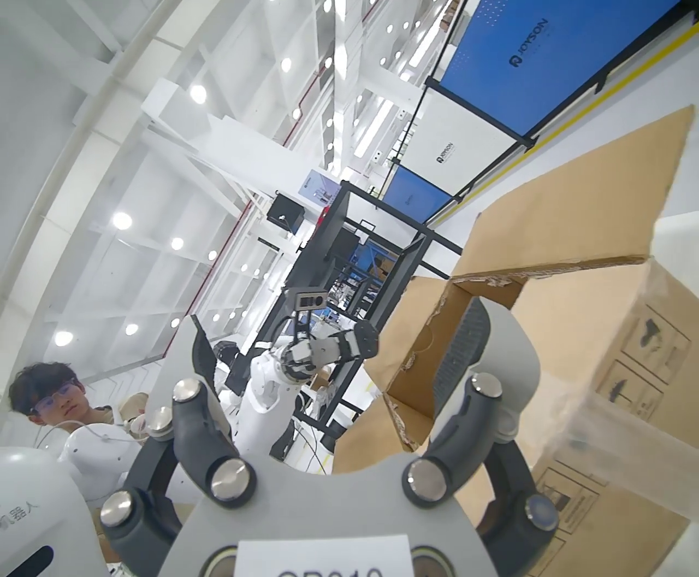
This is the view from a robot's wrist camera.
- From where this photo was taken, how far away is the spot at pixel [138, 495] in mm?
- ~65 mm
- In this picture, how far from the camera is the spot at pixel [541, 305] in mm?
- ~227 mm
- Compare the box at [580, 306] with the spot at pixel [498, 483]: which one is closer to the camera?
- the spot at pixel [498, 483]
- How far would I have to move to get from the box at [580, 306] to the spot at pixel [615, 310] in a straight line in mm?
- ~29 mm
- Could you estimate how far the spot at pixel [615, 310] is from the camera in mm?
- ~154 mm
